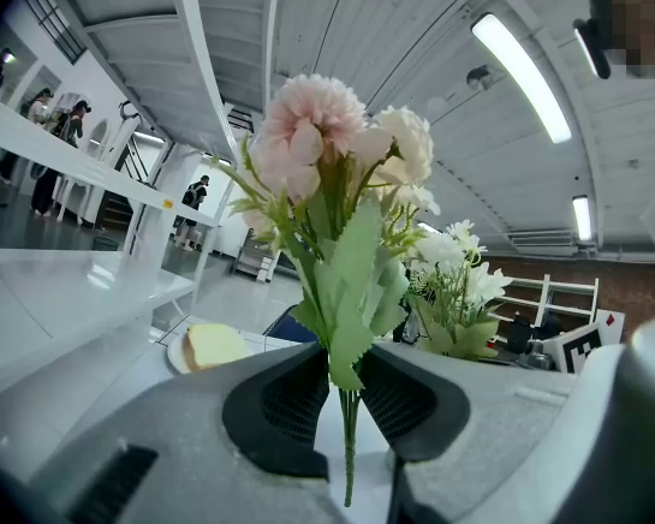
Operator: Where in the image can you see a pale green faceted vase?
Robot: Not in this picture.
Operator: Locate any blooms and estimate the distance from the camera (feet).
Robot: (316, 147), 0.3 ft
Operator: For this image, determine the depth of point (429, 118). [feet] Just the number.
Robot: 5.0
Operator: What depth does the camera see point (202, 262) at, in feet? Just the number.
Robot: 3.6
